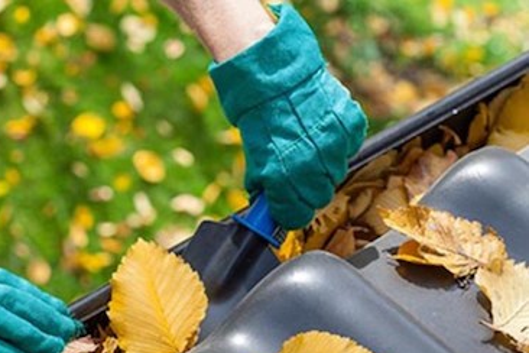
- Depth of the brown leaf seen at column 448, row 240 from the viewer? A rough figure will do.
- 173 cm
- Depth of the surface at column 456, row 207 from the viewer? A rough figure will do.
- 178 cm
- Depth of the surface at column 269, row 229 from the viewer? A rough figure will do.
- 182 cm
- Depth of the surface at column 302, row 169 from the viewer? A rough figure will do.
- 182 cm
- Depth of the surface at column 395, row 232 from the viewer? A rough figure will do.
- 179 cm
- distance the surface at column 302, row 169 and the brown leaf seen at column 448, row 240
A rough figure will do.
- 15 cm
